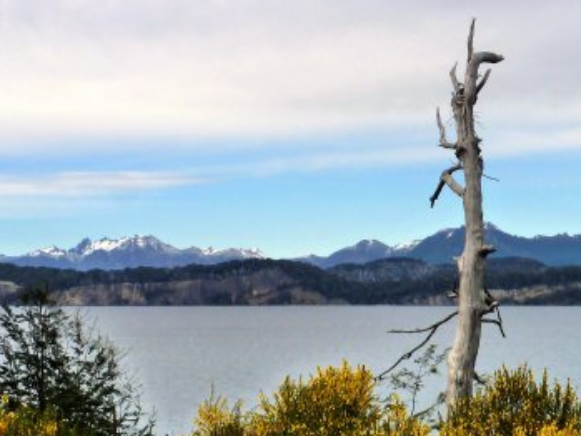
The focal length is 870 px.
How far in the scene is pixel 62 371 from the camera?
27114 mm

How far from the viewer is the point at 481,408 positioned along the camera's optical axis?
10.6 metres

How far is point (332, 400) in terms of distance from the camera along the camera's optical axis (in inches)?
421

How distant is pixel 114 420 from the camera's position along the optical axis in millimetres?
26211

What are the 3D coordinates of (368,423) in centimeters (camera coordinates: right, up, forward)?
(89, -232, 971)

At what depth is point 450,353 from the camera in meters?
16.6

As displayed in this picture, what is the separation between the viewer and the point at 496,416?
397 inches

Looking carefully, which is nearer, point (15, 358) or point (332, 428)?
point (332, 428)

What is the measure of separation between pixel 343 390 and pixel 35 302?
18.6 metres

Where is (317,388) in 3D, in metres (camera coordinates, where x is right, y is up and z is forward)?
(0.34, -2.14, 10.83)

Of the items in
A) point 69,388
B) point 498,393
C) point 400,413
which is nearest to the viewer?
point 400,413

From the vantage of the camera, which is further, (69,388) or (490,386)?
(69,388)

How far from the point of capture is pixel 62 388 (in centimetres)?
2673

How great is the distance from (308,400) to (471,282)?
6.73 meters

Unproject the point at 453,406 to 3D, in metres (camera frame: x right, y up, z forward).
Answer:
(2.29, -2.65, 12.02)

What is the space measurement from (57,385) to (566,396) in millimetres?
19641

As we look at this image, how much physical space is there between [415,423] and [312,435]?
1145 mm

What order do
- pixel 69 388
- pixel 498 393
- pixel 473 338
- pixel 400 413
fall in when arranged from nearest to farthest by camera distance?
pixel 400 413
pixel 498 393
pixel 473 338
pixel 69 388

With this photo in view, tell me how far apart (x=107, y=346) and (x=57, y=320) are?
242cm

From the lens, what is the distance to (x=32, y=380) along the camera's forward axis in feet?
88.2

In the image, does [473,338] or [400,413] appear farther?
[473,338]

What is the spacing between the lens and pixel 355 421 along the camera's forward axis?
32.9 ft

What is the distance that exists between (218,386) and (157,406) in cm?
1532
